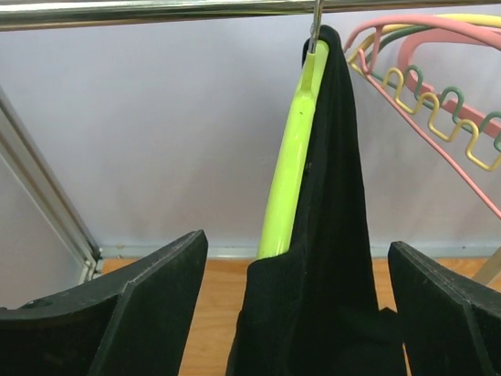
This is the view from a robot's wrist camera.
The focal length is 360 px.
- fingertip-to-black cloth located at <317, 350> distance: 40.8 cm
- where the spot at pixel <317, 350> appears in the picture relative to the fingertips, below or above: below
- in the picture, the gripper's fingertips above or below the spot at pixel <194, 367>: above
